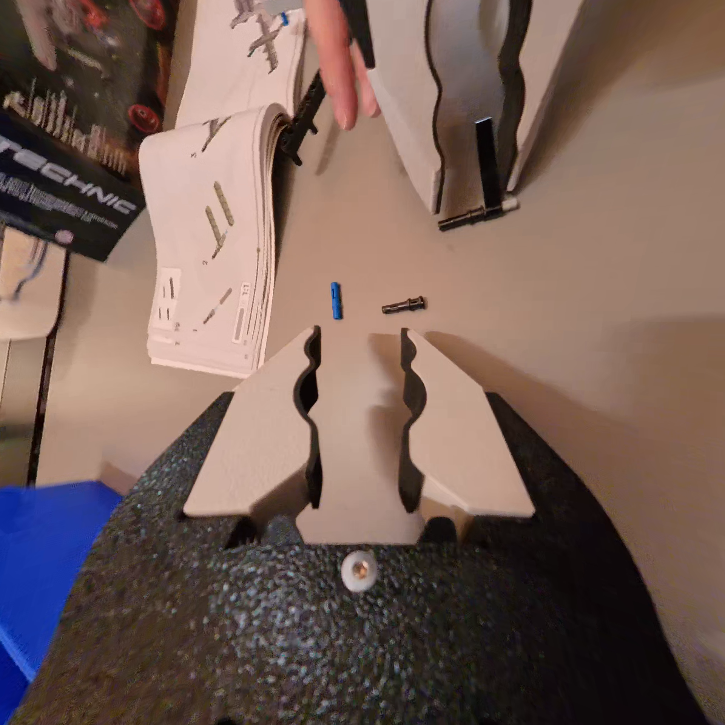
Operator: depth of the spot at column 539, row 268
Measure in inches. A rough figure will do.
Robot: Approximately 6 inches.
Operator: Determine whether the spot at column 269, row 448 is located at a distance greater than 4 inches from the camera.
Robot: nope
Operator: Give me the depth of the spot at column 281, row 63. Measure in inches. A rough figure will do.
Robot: It's 9 inches away.
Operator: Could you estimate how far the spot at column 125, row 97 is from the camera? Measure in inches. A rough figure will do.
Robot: Estimated at 10 inches.
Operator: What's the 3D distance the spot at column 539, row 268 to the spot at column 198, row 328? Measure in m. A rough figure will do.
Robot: Close to 0.24 metres.
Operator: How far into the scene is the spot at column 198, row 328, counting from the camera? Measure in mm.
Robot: It's roughly 247 millimetres from the lens.
